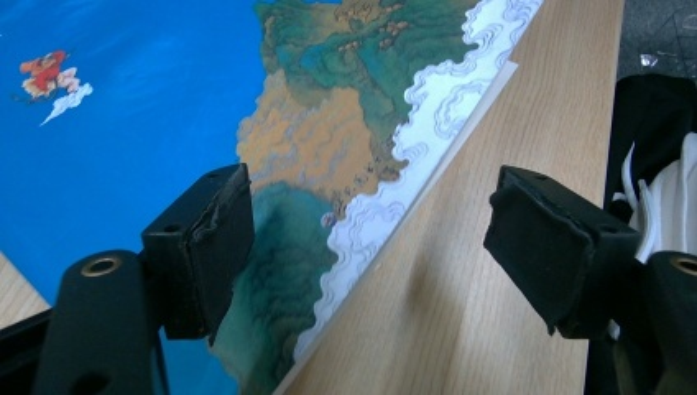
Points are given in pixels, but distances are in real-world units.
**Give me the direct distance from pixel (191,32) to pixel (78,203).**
Around 83 mm.

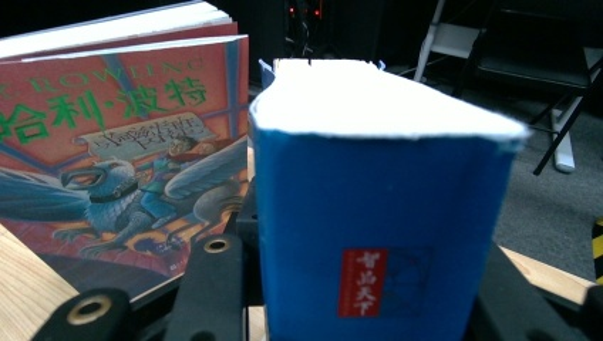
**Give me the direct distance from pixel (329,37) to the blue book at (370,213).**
Around 2009 mm.

